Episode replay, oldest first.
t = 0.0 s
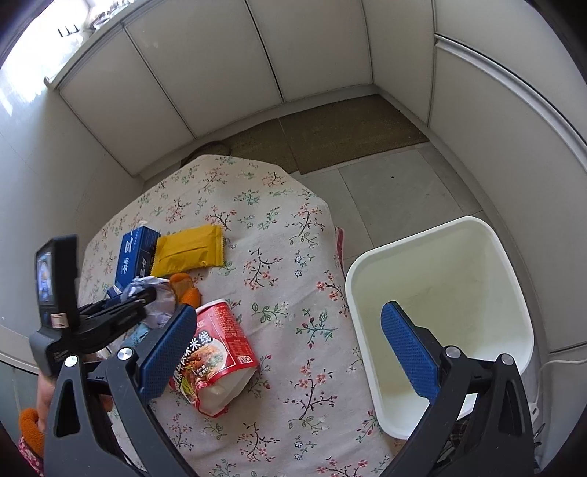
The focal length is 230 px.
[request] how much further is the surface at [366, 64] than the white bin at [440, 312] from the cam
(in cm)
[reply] 30.2 centimetres
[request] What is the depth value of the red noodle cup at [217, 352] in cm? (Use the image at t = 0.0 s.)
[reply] 19.3 centimetres
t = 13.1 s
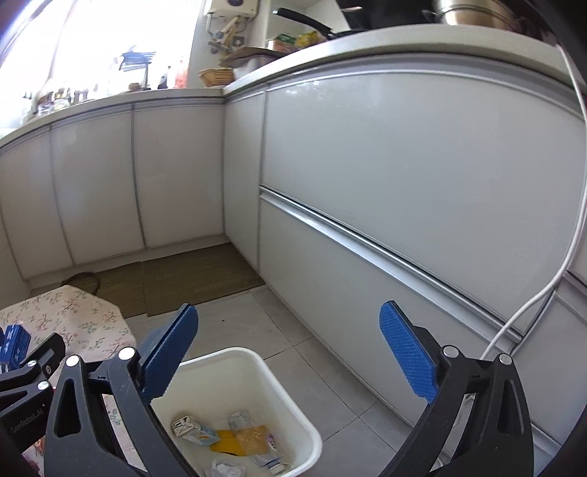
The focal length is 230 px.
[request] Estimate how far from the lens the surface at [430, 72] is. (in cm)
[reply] 19.9 centimetres
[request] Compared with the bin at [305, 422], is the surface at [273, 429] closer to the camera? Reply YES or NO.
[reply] NO
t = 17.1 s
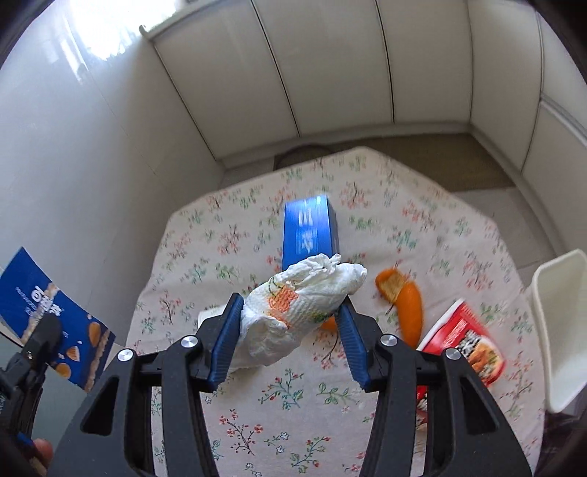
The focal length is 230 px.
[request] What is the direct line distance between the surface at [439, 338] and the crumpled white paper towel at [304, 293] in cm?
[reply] 14.0 centimetres
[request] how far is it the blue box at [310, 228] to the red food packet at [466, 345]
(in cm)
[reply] 20.7 centimetres
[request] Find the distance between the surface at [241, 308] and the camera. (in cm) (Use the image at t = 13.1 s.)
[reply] 76.6 centimetres
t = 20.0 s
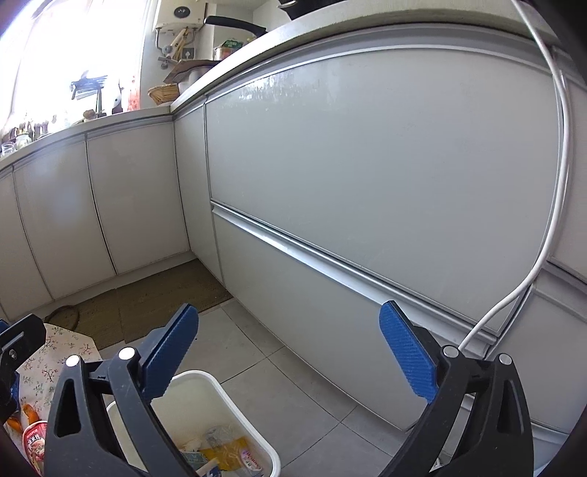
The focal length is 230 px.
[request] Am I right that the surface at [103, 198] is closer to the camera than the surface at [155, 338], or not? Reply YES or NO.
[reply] NO
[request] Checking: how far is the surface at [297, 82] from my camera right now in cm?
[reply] 27.8 centimetres
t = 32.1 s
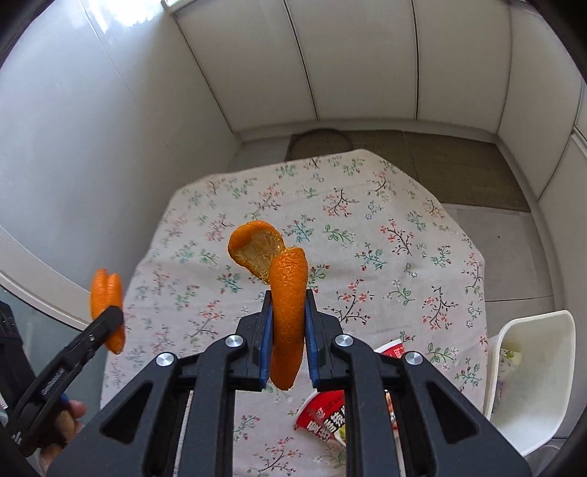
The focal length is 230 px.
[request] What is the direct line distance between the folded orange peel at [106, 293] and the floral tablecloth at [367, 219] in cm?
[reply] 32.6 centimetres
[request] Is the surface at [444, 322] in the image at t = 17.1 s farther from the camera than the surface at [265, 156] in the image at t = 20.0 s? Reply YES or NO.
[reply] NO
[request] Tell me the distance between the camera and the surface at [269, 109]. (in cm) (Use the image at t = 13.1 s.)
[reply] 55.1 centimetres
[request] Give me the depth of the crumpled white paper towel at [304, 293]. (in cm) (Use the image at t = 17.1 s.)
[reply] 10.6 centimetres
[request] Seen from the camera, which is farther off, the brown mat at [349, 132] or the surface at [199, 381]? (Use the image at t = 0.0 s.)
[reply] The brown mat at [349, 132]
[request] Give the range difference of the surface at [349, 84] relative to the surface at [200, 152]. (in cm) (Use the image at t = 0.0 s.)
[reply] -15.6 centimetres
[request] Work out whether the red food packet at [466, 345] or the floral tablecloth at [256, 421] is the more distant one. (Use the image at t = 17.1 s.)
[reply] The floral tablecloth
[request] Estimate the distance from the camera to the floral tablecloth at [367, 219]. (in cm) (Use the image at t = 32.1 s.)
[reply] 31.4 centimetres
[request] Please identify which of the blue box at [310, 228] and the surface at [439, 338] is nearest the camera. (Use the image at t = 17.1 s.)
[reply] The surface at [439, 338]
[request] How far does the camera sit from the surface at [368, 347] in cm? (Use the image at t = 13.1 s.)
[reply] 41.4 centimetres
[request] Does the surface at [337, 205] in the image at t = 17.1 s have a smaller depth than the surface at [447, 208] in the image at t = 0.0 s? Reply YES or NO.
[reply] YES
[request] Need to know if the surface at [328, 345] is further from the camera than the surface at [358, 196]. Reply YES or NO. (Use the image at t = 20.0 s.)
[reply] YES
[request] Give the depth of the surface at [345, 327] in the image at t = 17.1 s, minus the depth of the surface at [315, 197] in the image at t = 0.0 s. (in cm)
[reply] -25.7 centimetres
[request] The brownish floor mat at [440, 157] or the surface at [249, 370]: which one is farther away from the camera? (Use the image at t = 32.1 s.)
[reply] The brownish floor mat at [440, 157]
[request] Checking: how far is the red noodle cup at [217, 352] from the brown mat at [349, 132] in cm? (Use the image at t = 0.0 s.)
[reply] 78.8 centimetres
